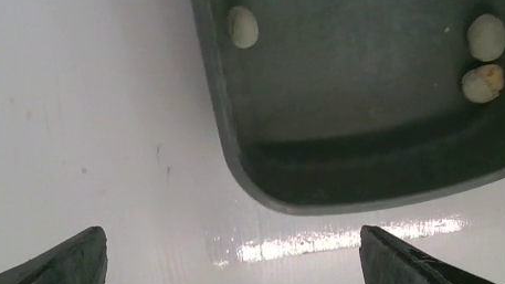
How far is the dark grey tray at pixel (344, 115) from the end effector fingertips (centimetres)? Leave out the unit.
23.0

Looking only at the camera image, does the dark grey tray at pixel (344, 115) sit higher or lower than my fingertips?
higher

